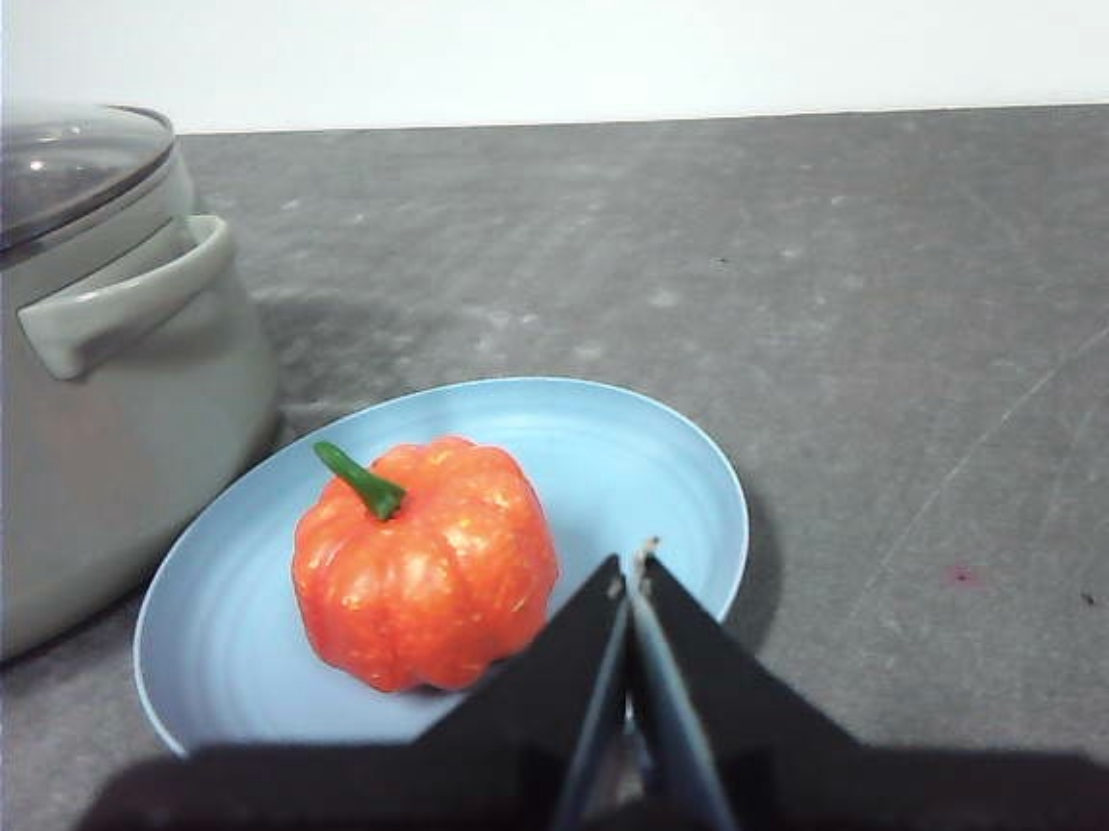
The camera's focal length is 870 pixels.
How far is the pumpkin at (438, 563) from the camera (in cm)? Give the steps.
Real size ≈ 7.4 cm
Edges: (301, 609), (547, 527)
Apparent size = √((547 - 301)² + (609 - 527)²) = 259 px
Distance from the camera = focal length × real size / apparent size = 870 × 7.4 / 259 = 24.9 cm
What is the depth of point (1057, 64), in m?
0.66
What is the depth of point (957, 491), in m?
0.32
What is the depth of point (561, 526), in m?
0.33
